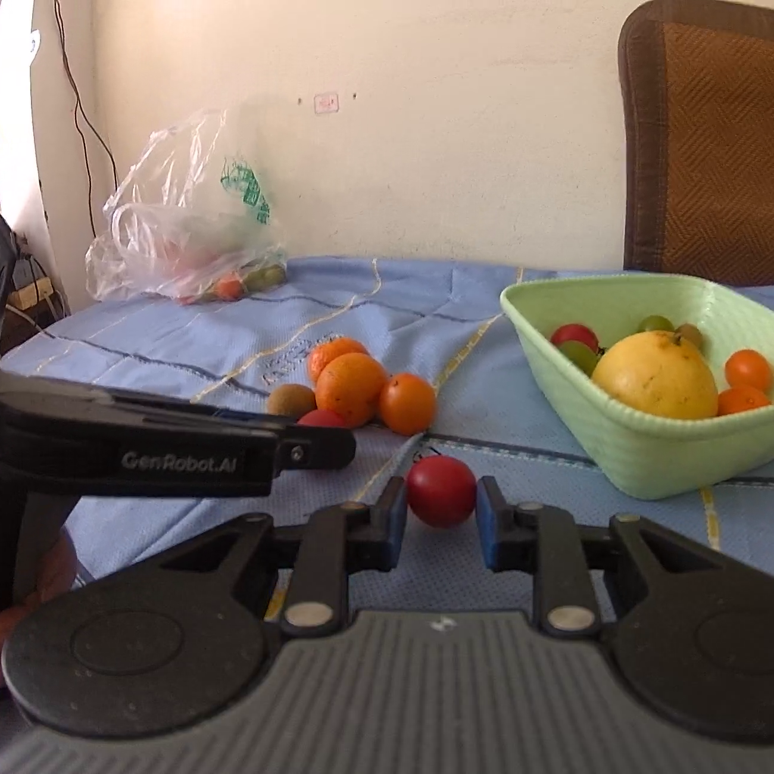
Hit the yellow fruit near (656,372) sideways toward the farthest side edge of the frame. Which way is that, right or left?

left

If the camera had to dodge the yellow fruit near (656,372), which way should it dodge, right or left?

left

